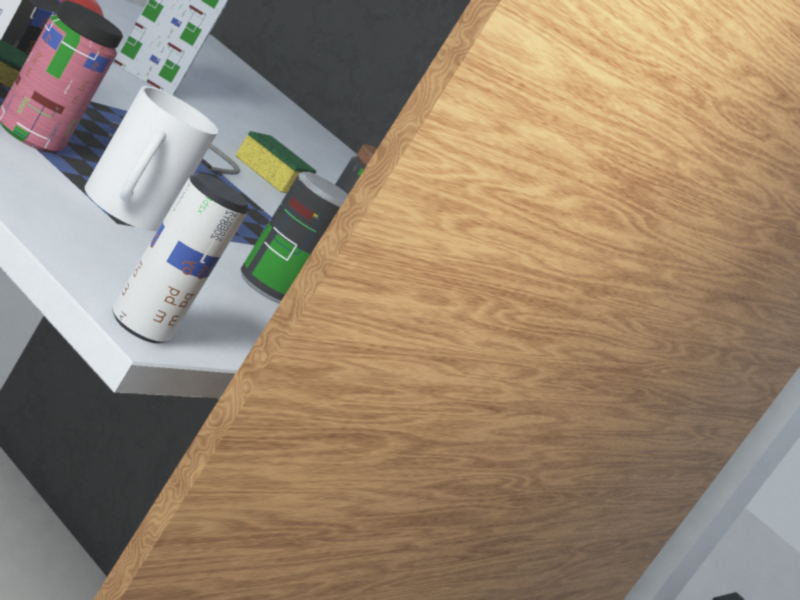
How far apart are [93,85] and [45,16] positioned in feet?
1.042

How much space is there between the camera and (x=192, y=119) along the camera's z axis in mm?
1359

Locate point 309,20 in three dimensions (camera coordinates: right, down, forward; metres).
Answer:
(-0.157, -0.484, 2.369)

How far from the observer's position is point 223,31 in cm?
247.2

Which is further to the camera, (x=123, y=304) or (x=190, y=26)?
(x=190, y=26)

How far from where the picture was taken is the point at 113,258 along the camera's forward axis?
120.9 centimetres

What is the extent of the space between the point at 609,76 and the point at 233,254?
51.9 cm

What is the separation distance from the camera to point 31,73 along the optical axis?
1.324 metres

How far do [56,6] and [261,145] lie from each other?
30.6cm

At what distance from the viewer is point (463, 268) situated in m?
1.063

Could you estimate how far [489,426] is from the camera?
50.38 inches

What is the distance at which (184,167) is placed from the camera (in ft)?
4.293

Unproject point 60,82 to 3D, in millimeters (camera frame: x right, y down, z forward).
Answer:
(-327, -210, 1320)

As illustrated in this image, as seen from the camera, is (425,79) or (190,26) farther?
(190,26)

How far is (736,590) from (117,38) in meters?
3.725

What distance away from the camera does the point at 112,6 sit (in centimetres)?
219.2

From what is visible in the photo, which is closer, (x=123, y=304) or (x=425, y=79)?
(x=425, y=79)
